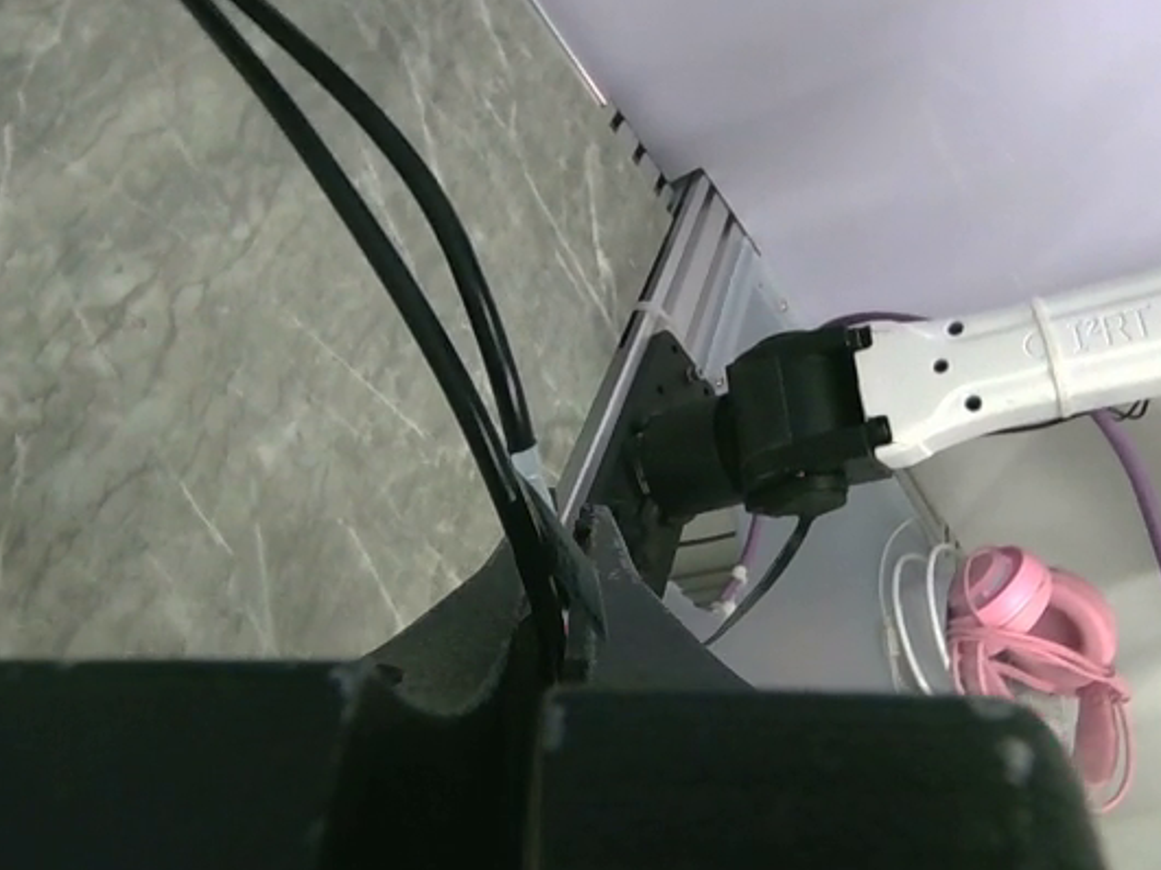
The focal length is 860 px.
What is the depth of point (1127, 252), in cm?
64.3
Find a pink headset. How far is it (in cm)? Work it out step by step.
Location: (1028, 624)
Edges: (954, 578), (1129, 726)
Size in pixels = √((1129 - 954)² + (726 - 578)²) = 229 px
True size ≈ 19.7 cm
Depth = focal length · true size / size in pixels = 860 · 19.7 / 229 = 74.0 cm
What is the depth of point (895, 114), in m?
0.617
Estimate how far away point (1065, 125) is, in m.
0.592
